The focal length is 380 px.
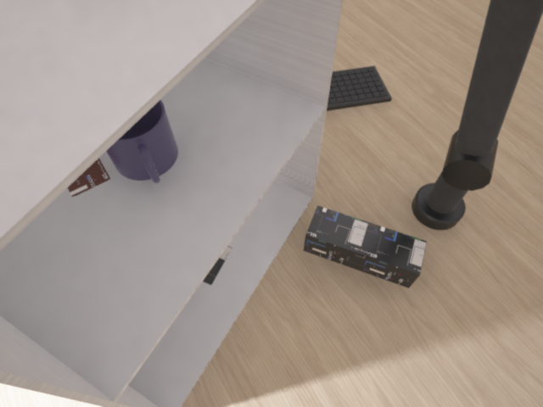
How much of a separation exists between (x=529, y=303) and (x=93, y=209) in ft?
2.45

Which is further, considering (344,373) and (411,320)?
(411,320)

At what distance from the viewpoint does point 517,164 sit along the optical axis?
33.94 inches

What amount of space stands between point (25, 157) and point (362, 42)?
107.6cm

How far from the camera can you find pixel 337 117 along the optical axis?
946 mm

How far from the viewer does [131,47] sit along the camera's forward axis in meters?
0.26

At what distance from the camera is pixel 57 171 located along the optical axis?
205 millimetres

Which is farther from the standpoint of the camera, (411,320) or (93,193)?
(411,320)

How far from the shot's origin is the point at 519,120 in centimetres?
93.4

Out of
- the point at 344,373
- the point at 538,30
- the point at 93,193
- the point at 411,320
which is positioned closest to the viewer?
the point at 93,193

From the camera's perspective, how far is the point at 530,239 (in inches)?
29.92

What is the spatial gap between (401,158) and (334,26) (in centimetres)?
46.6

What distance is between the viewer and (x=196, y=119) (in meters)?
0.58

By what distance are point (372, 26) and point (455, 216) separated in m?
0.69

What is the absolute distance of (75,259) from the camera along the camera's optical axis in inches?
18.04

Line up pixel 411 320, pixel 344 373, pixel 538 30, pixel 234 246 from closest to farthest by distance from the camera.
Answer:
pixel 344 373 < pixel 411 320 < pixel 234 246 < pixel 538 30

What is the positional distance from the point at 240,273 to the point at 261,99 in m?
0.32

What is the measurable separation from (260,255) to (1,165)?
0.56 meters

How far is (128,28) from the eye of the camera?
0.27 metres

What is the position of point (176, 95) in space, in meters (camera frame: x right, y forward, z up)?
(-0.152, 0.611, 0.173)

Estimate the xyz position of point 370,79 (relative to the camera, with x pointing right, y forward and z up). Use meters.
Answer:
(0.258, 0.996, 0.324)

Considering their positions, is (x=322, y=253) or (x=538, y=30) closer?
(x=322, y=253)

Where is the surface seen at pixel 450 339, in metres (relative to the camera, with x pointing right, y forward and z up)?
(0.308, 0.659, -0.235)
